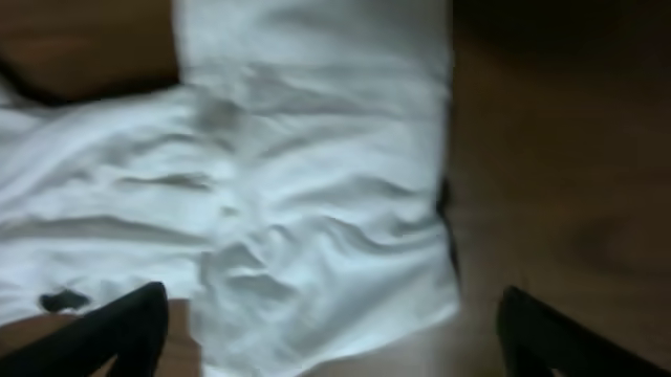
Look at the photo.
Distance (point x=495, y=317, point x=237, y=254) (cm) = 17.6
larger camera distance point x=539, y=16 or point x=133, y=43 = point x=133, y=43
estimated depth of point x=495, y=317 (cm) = 22.1
